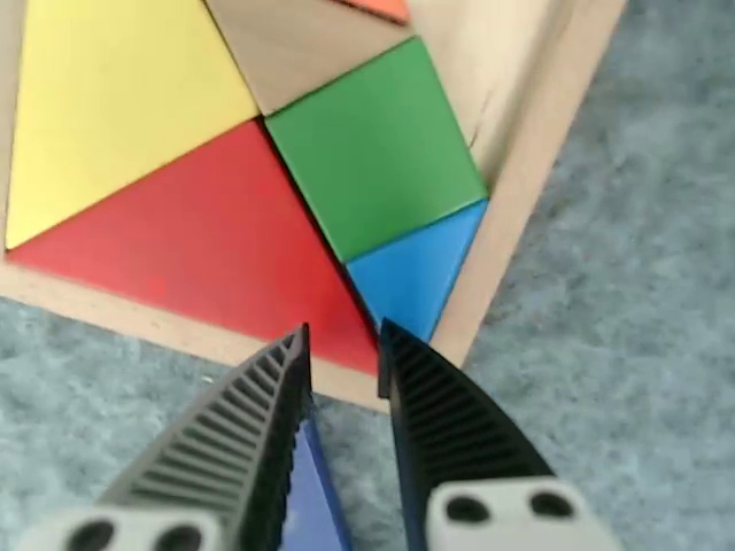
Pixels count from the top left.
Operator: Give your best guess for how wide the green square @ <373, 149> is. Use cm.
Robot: roughly 3.5 centimetres
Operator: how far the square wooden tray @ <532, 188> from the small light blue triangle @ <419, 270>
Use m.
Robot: roughly 0.029 metres
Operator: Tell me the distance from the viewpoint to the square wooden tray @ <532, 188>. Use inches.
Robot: roughly 4.3 inches
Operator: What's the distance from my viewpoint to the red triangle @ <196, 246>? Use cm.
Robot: roughly 11.7 centimetres
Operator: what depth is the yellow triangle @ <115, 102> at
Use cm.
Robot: roughly 10.7 centimetres
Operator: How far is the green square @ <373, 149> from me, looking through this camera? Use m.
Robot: roughly 0.108 metres
